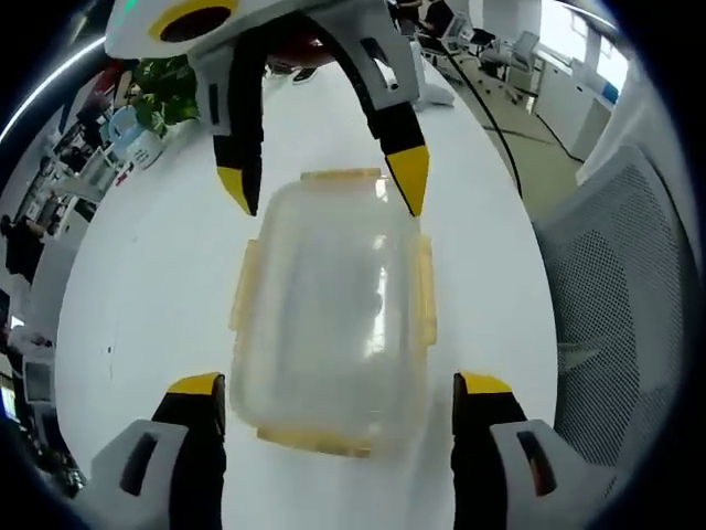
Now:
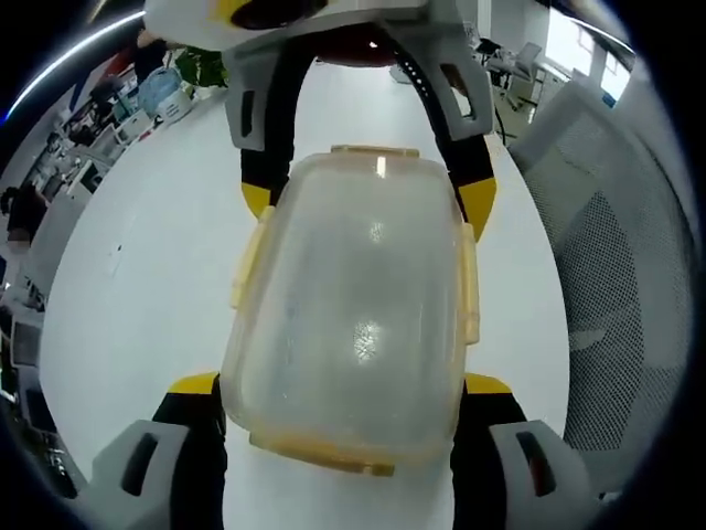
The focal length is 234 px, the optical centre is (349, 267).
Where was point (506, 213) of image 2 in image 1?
[517, 356]
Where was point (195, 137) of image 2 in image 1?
[161, 204]
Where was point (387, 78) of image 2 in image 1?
hidden
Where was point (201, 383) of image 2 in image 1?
on the gripper
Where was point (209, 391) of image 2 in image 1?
on the gripper
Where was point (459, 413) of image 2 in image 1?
on the gripper
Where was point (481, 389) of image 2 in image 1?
on the gripper
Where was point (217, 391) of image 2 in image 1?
on the gripper
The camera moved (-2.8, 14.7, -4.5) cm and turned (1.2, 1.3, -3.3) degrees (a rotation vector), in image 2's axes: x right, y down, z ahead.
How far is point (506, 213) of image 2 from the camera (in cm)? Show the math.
Same point in image 1: (517, 356)
Lens distortion: too large to triangulate
Depth ~ 20.2 cm
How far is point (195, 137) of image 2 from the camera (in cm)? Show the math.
Same point in image 1: (161, 204)
Lens distortion: too large to triangulate
Depth ~ 36.6 cm
